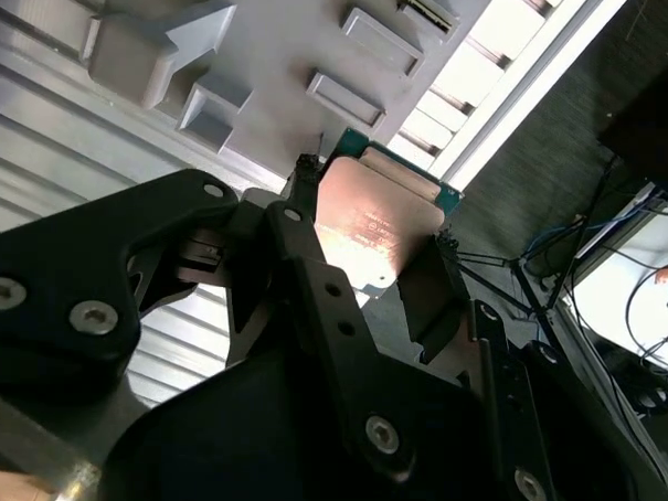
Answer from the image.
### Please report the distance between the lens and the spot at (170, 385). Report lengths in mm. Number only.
515

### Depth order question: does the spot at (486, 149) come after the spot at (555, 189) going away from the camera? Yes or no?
No.

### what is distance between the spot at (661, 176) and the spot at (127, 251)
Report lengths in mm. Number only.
1156

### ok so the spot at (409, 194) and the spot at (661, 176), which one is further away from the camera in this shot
spot at (661, 176)

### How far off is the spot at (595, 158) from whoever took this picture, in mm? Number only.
1199

